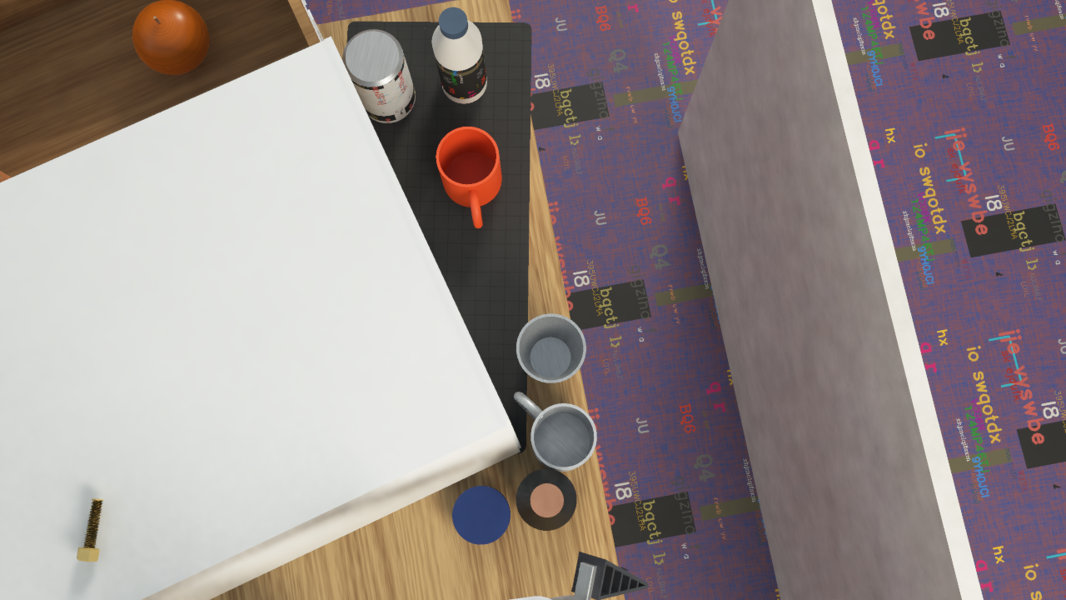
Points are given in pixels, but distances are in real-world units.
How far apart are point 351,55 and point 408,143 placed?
14.3cm

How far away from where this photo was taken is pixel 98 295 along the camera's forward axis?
731 millimetres

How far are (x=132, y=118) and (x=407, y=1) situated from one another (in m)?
1.20

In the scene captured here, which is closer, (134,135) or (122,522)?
(122,522)

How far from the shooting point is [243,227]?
2.424 feet

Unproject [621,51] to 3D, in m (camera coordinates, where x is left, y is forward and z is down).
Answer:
(-0.170, 2.008, -0.475)

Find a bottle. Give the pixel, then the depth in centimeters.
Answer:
[460, 57], 112.7 centimeters

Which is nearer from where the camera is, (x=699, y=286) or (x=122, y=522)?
(x=122, y=522)

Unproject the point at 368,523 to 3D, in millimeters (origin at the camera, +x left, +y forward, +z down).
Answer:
(181, 1156, 246)

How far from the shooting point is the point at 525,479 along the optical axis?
40.59 inches

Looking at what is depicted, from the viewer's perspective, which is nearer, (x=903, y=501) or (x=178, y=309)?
(x=178, y=309)

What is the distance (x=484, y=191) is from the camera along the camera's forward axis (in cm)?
117.7

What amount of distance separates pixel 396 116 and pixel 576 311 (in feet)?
2.53

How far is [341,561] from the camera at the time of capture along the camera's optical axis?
115.7cm

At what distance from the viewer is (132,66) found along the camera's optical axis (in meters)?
0.92

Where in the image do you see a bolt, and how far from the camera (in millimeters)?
[91, 534], 692 millimeters

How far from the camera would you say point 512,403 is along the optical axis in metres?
1.19

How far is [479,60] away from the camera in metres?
1.16

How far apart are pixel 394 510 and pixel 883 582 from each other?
1.902 feet
